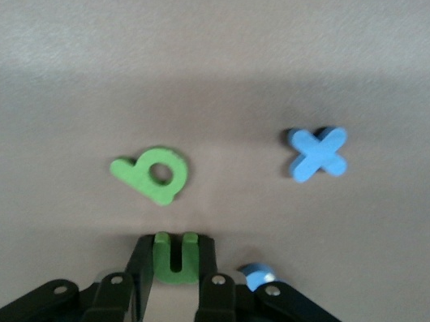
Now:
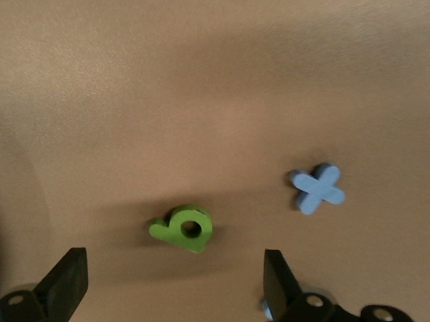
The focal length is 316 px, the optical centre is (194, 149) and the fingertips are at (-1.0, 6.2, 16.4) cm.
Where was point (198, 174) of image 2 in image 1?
[182, 114]
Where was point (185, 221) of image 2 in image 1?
[156, 162]
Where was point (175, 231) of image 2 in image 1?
[142, 173]
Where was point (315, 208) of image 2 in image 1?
[310, 175]
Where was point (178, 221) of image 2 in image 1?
[147, 161]
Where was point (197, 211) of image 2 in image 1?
[172, 153]
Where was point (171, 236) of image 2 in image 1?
[136, 177]
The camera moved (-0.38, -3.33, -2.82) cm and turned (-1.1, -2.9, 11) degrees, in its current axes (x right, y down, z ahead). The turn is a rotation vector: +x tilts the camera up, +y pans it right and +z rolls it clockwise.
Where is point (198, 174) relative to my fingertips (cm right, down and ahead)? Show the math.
Match in image 1: (182, 114)
Lens distortion: small
With the camera's turn undone = (182, 114) rotated by (1.1, 2.9, -11) degrees = (191, 109)
Disparity in y = 109 - 174 = -65 px
Pixels from centre = 109 - 149 = -40 px
Depth = (focal length * move down - pixels from centre * move ahead) / disparity = (316 * (-3.33) - (-40) * (-2.82)) / (-65) = (-1052.28 - 112.8) / (-65) = -1165.08 / (-65) = 17.9 cm
Right of the camera = (x - centre x) * depth / focal length = (198 - 194) * 17.9 / 316 = 0.2 cm
Down from the camera = (y - centre y) * depth / focal length = (174 - 149) * 17.9 / 316 = 1.4 cm
Offset = (right, down, depth) - fingertips = (0.2, 1.4, 17.9) - (-1.0, 6.2, 16.4) = (1.2, -4.8, 1.5) cm
Is that point where the fingertips would close? no
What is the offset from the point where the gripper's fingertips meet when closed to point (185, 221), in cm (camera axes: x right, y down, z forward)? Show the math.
Match in image 1: (156, 162)
Lens distortion: small
With the camera's turn undone = (156, 162) rotated by (1.1, 2.9, -11) degrees = (175, 161)
Disparity in y = 161 - 221 = -60 px
Pixels from centre = 161 - 149 = 12 px
Depth = (focal length * move down - pixels from centre * move ahead) / disparity = (316 * (-3.33) - 12 * (-2.82)) / (-60) = (-1052.28 - (-33.84)) / (-60) = -1018.44 / (-60) = 17.0 cm
Right of the camera = (x - centre x) * depth / focal length = (185 - 194) * 17.0 / 316 = -0.5 cm
Down from the camera = (y - centre y) * depth / focal length = (221 - 149) * 17.0 / 316 = 3.9 cm
Offset = (right, down, depth) - fingertips = (-0.5, 3.9, 17.0) - (-1.0, 6.2, 16.4) = (0.5, -2.3, 0.6) cm
Is that point where the fingertips would close? no
